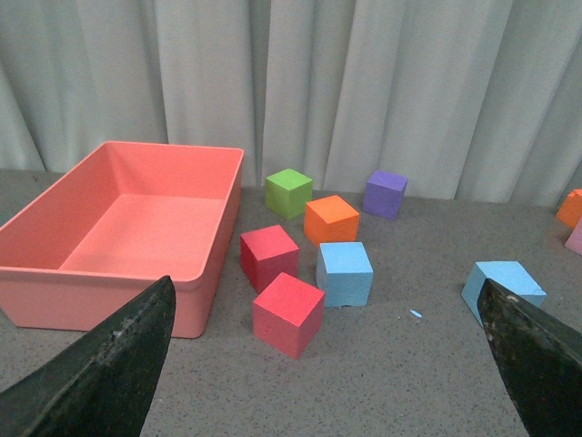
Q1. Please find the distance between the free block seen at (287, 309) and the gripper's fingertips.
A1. Approx. 296 mm

